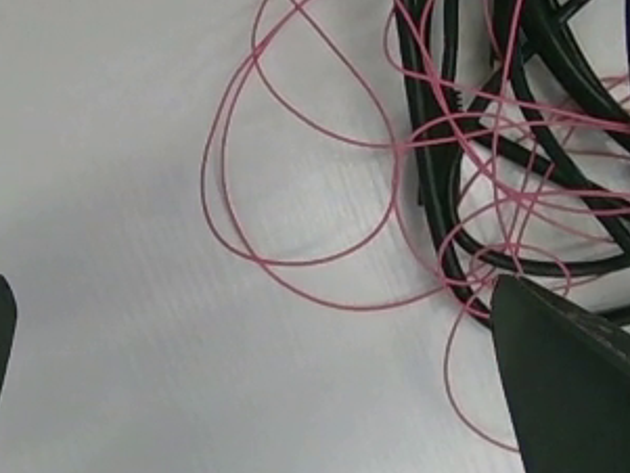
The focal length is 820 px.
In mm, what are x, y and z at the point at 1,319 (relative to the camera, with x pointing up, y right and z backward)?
(-15, -56, -143)

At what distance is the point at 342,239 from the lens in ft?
0.97

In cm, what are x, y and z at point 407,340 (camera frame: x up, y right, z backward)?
(-3.7, 3.2, -29.9)

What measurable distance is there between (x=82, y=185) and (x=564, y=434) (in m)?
0.21

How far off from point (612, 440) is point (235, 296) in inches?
7.95

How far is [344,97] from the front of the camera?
0.30 m

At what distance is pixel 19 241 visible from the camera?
0.29 meters

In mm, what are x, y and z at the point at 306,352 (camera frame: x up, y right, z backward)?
(-41, -3, -297)

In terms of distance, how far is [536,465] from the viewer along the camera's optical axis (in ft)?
0.43

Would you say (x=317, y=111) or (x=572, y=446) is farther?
(x=317, y=111)

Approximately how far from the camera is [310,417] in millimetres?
297

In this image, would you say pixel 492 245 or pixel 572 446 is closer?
pixel 572 446

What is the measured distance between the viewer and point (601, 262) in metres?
0.29

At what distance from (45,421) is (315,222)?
12.0 centimetres

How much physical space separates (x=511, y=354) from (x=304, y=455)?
0.554 feet

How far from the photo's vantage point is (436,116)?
11.10 inches

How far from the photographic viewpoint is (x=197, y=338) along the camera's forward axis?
0.29 metres

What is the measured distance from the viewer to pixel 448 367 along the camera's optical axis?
0.984 feet

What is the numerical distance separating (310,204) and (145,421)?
0.10 metres

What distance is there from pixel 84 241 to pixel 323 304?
8.9 cm
